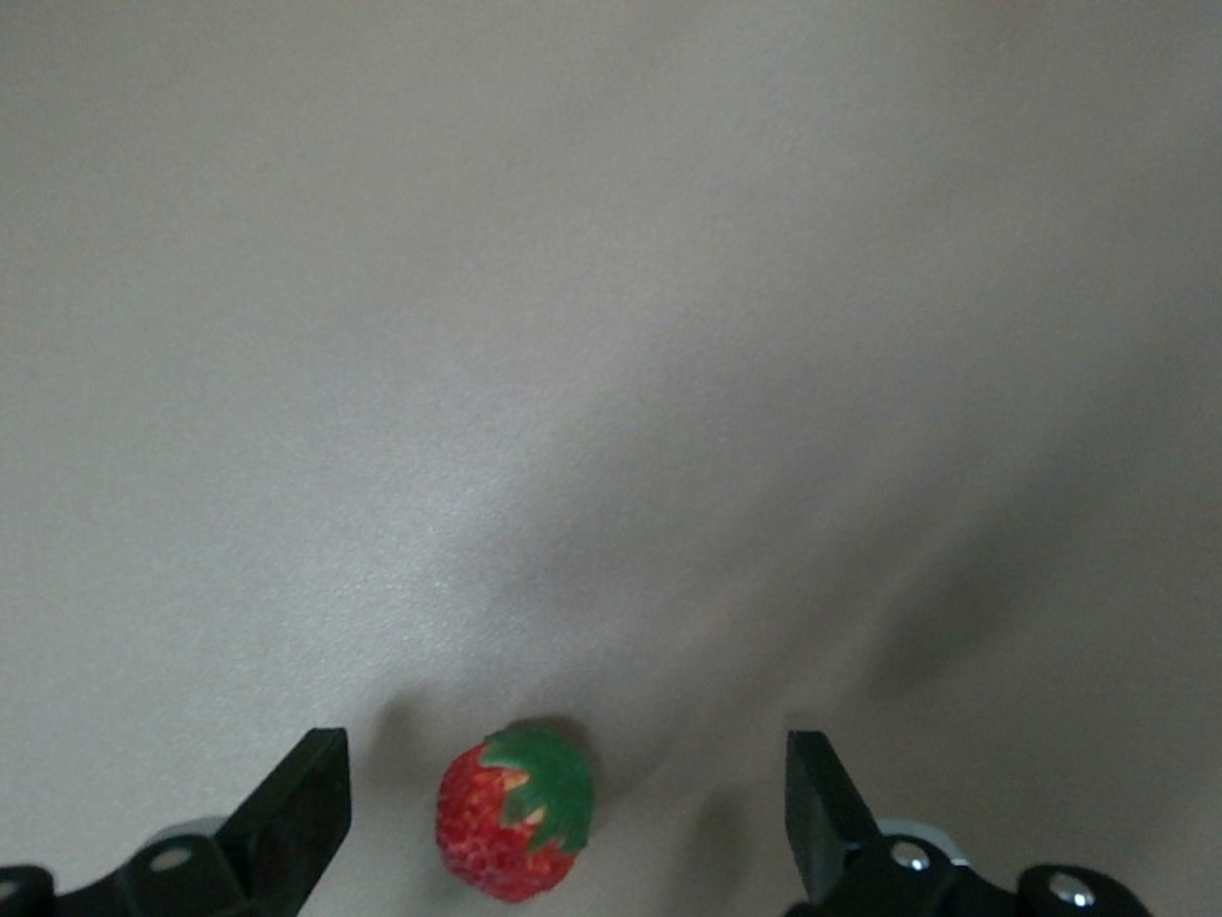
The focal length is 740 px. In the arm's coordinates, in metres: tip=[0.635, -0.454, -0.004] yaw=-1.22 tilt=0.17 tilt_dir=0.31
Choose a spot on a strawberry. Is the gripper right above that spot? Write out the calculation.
Strawberry: at (516, 801)
Where the gripper would land: (570, 746)
Gap right in the picture ≈ -0.010 m
Gap up in the picture ≈ -0.007 m
Picture right, in the arm's axes = (cos(yaw), sin(yaw)) = (cos(-1.22), sin(-1.22)) = (0.344, -0.939)
Picture up, in the arm's axes = (-sin(yaw), cos(yaw)) = (0.939, 0.344)
Move = gap right · picture right + gap up · picture up = -0.010 · (0.344, -0.939) + (-0.007) · (0.939, 0.344) = (-0.010, 0.007) m
Target = tip + move = (0.635, -0.454) + (-0.010, 0.007) = (0.625, -0.447) m
Length of the move = √((-0.010)² + 0.007²) = 0.012 m
Lined up (within 0.02 m)? 0.012 < 0.02, so yes
